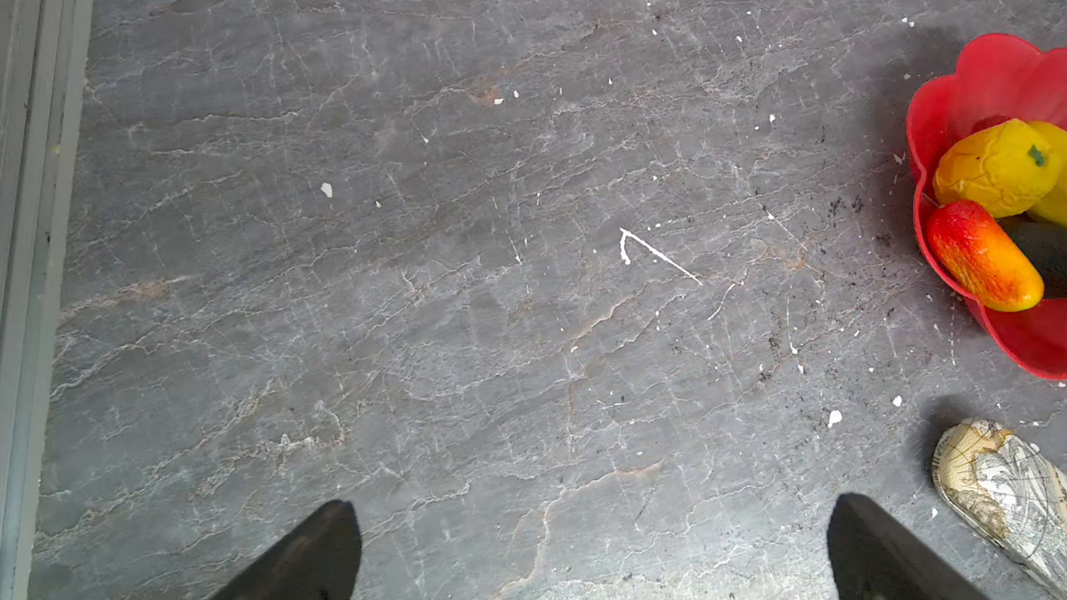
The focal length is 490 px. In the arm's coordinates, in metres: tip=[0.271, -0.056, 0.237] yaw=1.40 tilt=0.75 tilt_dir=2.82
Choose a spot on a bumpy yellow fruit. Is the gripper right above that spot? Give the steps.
Bumpy yellow fruit: pixel (1002, 165)
Going straight down, the gripper lands at: (544, 443)
Error right in the image ≈ 0.305 m
Error up in the image ≈ 0.165 m
Image right, in the arm's axes = (cos(yaw), sin(yaw)) = (cos(1.40), sin(1.40)) = (0.170, 0.985)
Image up, in the arm's axes = (-sin(yaw), cos(yaw)) = (-0.985, 0.170)
Move = error right * image right + error up * image up = 0.305 * (0.170, 0.985) + 0.165 * (-0.985, 0.170) = (-0.111, 0.328) m
Target = tip + move = (0.271, -0.056) + (-0.111, 0.328) = (0.160, 0.272) m
Length of the move = sqrt((-0.111)^2 + 0.328^2) = 0.346 m
Lined up (within 0.02 m)? 0.346 >= 0.02, so no
